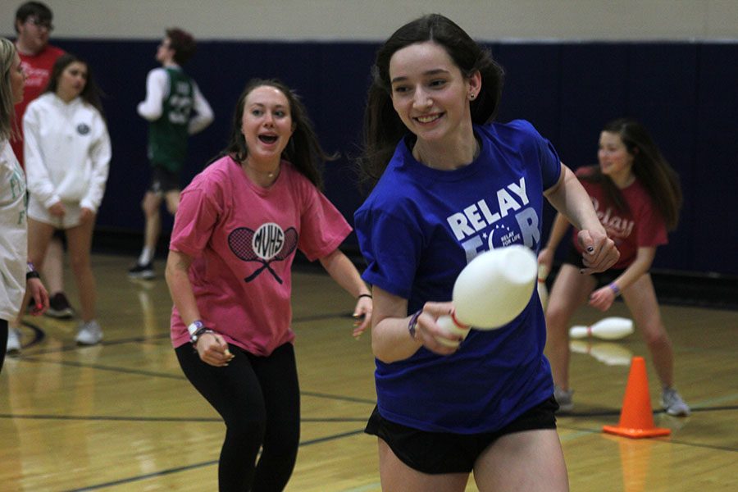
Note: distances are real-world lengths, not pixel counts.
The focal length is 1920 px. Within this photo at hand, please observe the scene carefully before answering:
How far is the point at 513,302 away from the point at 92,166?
1025 centimetres

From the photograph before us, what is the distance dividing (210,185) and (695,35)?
34.1 feet

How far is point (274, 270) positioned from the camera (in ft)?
23.6

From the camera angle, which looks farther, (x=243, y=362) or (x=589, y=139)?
(x=589, y=139)

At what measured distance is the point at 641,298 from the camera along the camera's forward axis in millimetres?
10672

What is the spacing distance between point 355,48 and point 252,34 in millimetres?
1890

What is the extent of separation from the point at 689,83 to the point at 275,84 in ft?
31.9

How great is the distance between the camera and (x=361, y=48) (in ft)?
64.5

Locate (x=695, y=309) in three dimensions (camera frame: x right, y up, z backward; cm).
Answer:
(281, -55, -1651)

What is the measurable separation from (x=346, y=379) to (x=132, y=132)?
10.9 meters

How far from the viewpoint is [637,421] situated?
390 inches

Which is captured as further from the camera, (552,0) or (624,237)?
(552,0)

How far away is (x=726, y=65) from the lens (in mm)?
16454

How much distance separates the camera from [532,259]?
403 centimetres

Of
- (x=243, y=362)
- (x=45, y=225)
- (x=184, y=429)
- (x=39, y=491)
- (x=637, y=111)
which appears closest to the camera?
(x=243, y=362)

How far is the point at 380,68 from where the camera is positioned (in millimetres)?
5014

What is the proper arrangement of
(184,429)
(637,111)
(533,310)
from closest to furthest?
(533,310) < (184,429) < (637,111)

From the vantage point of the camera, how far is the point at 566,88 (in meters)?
17.8

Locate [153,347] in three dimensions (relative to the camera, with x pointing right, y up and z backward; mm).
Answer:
(-1548, -729, -13797)

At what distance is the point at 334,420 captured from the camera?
34.2 feet

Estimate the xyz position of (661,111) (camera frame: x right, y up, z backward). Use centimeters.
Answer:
(261, 120, -1710)

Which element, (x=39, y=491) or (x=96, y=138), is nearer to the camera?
(x=39, y=491)

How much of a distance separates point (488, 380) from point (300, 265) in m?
15.7
